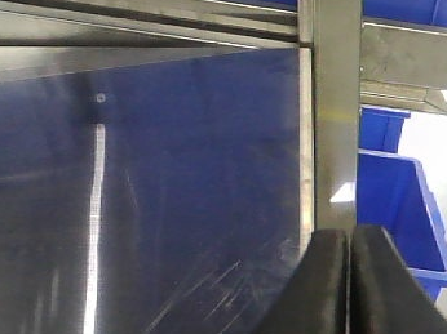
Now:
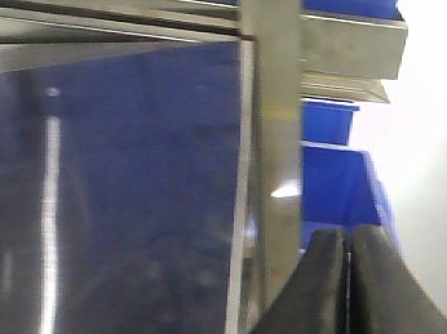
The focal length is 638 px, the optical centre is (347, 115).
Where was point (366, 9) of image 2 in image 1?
[428, 17]
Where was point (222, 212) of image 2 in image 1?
[287, 232]
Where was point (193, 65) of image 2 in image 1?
[250, 72]
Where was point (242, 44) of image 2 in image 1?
[300, 51]
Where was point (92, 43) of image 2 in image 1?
[148, 47]
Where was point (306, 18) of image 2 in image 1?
[366, 25]
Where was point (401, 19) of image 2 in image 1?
out of view
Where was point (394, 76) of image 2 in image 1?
out of view
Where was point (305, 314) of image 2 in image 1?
on the gripper
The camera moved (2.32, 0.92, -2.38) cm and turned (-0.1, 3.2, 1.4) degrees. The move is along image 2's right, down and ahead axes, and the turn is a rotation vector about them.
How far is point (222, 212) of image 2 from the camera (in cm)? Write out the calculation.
Same point in image 1: (287, 232)
Lens distortion: small
With the camera's turn undone = (287, 232) rotated by (0.1, -3.2, -1.4) degrees = (254, 234)
Disparity in x = 254 - 222 = 32 px
Pixels from centre = 254 - 347 = -93 px
Depth = (focal length * move right - pixels from centre * move ahead) / disparity = (638 * 2.32 - (-93) * (-2.38)) / 32 = (1480.16 - 221.34) / 32 = 1258.82 / 32 = 39.3 cm
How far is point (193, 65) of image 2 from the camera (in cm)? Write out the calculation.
Same point in image 1: (250, 72)
Lens distortion: small
With the camera's turn undone = (250, 72) rotated by (0.1, -3.2, -1.4) degrees = (212, 73)
Disparity in x = 212 - 193 = 19 px
Pixels from centre = 212 - 347 = -135 px
Depth = (focal length * move right - pixels from centre * move ahead) / disparity = (638 * 2.32 - (-135) * (-2.38)) / 19 = (1480.16 - 321.3) / 19 = 1158.86 / 19 = 61.0 cm
